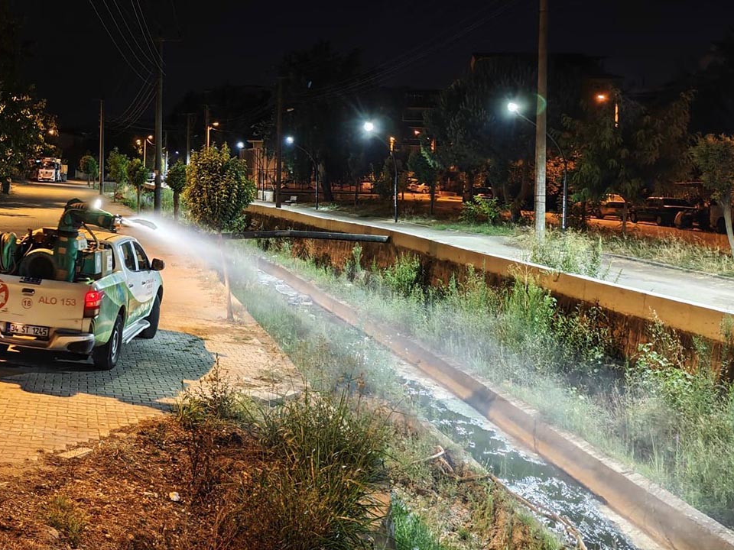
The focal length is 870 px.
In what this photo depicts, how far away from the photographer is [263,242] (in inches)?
1238

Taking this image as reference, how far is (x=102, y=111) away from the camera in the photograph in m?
78.0

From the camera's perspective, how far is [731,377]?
962 cm

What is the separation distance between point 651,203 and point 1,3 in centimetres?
3343

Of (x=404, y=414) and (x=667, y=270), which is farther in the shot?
(x=667, y=270)

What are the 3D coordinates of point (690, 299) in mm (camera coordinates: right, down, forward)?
(6417, 478, 17608)

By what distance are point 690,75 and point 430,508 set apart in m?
64.7

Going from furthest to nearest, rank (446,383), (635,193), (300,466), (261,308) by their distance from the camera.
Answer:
1. (635,193)
2. (261,308)
3. (446,383)
4. (300,466)

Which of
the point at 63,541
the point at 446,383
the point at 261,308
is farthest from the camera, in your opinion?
the point at 261,308

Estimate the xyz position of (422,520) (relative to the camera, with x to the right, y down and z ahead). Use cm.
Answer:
(41, 183, 652)

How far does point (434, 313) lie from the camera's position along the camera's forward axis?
15.4 metres

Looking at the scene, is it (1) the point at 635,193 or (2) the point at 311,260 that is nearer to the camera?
(2) the point at 311,260

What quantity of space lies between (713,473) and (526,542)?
2.14m

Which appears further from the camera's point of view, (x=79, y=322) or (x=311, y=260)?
(x=311, y=260)

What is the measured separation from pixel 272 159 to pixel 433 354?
65.0m

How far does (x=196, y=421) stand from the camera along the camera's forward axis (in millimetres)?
7787

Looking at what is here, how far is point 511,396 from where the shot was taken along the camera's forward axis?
34.9 ft

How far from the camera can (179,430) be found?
761 centimetres

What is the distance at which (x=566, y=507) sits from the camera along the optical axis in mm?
7889

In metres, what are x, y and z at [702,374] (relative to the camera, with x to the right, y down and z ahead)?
(3.58, 1.07, 9.49)

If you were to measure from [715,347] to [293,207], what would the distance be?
171ft

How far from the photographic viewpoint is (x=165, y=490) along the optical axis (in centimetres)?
610

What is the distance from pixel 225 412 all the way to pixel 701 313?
5705mm
